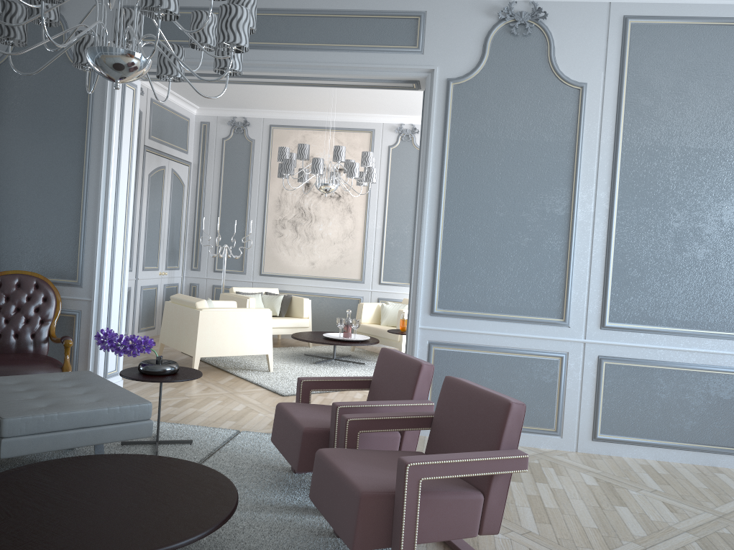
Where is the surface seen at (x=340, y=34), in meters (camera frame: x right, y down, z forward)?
(-0.16, -1.49, 3.93)

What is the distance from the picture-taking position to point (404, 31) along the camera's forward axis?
153 inches

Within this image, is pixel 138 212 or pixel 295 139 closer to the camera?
pixel 138 212

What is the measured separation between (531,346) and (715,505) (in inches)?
47.9

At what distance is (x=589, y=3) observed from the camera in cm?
373

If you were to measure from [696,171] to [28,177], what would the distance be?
4.19 meters

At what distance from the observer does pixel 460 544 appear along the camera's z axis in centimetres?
239

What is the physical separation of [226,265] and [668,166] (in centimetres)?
498

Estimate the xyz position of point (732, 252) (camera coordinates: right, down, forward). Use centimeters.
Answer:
(210, -13, 366)

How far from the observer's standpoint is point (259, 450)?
11.1 ft

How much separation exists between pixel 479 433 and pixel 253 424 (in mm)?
2037

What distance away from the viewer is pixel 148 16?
2027 millimetres

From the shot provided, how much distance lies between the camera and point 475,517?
82.6 inches

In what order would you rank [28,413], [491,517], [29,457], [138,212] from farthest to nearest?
[138,212] > [29,457] > [28,413] > [491,517]

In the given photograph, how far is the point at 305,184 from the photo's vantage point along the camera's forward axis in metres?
7.69

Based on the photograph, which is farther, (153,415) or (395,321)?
(395,321)

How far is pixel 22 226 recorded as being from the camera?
424 cm

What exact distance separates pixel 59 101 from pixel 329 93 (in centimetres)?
304

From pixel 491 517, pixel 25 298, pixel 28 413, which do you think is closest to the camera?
pixel 491 517

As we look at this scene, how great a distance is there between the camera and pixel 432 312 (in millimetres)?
3883

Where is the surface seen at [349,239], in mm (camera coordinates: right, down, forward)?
(-207, -431, 7633)

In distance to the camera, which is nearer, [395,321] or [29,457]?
[29,457]

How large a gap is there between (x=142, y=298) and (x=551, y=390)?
4696 mm
